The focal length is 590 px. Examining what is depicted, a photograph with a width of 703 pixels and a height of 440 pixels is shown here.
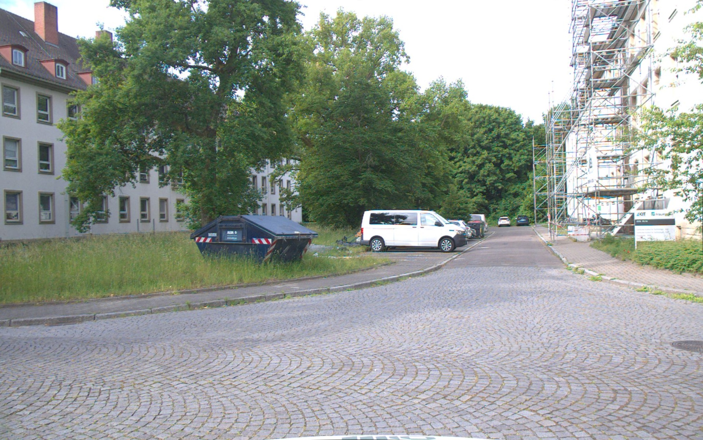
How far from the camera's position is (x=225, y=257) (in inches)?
616

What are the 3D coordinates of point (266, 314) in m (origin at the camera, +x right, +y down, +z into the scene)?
(-1.54, 1.59, 10.03)

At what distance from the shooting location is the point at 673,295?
11.8 metres

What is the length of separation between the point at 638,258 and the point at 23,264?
1624 centimetres

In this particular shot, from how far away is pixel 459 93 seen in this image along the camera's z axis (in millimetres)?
56500

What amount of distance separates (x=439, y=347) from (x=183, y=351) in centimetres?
301

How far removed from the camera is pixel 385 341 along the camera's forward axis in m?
7.36

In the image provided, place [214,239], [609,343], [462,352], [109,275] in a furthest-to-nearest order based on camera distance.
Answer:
[214,239] → [109,275] → [609,343] → [462,352]

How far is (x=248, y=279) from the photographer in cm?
1483

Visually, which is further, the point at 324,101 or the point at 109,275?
the point at 324,101

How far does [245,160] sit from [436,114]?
2901cm

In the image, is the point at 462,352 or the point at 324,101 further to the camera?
the point at 324,101

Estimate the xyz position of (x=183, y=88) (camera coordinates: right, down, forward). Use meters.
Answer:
(-10.48, -7.31, 35.61)

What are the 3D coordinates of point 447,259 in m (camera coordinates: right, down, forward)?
(3.48, 1.59, 22.70)

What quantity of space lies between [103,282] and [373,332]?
8.39m

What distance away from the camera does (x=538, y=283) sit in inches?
536

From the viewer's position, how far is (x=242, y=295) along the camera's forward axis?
13.0 metres

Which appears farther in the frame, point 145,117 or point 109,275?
point 145,117

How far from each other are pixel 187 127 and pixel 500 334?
31.4 m

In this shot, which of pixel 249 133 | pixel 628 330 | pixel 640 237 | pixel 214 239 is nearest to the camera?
pixel 628 330

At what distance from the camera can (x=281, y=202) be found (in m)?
71.9

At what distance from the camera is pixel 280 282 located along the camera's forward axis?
15153 mm

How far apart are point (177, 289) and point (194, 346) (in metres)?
6.67
